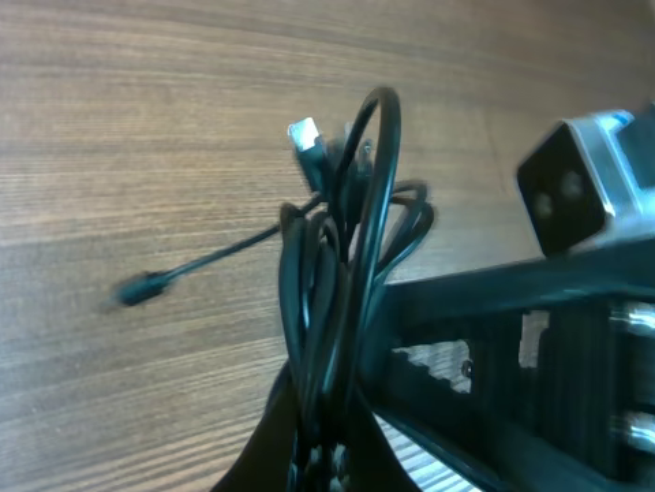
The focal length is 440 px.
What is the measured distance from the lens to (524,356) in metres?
0.095

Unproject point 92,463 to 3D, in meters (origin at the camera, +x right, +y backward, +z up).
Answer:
(-0.124, -0.229, -0.114)

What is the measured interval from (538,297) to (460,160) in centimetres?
34.4

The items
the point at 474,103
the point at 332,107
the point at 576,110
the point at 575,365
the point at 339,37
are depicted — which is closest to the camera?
the point at 575,365

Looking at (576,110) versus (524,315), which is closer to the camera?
(524,315)

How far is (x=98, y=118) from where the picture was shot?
0.275m

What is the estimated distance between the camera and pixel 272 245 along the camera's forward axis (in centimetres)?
30.7

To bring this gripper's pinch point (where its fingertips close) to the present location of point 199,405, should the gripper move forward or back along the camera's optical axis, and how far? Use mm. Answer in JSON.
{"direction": "forward", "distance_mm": 165}

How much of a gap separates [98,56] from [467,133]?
320 millimetres

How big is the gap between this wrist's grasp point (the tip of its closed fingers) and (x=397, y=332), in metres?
0.023

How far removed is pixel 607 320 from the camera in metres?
0.089

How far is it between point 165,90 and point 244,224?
0.106 m

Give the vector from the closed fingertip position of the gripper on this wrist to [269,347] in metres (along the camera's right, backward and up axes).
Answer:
(-0.036, -0.193, -0.032)

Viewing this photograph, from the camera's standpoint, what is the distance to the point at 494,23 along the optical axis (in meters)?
0.500

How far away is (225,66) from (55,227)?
0.166 meters

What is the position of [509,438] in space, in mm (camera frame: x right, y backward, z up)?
(37, -89, -39)

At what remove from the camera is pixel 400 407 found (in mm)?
96

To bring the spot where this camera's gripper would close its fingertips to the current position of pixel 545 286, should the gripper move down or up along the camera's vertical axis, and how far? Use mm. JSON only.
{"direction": "up", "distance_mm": 25}

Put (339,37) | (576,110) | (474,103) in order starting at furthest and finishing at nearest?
(576,110) → (474,103) → (339,37)

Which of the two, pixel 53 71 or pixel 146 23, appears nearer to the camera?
pixel 53 71

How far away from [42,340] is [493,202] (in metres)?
0.375

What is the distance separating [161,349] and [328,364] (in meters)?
0.201

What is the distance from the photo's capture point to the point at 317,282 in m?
0.098

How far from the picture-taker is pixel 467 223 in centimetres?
39.9

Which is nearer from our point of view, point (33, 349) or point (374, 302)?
point (374, 302)

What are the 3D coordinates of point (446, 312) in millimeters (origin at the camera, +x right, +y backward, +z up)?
(27, -99, -15)

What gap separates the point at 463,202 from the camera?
0.402 metres
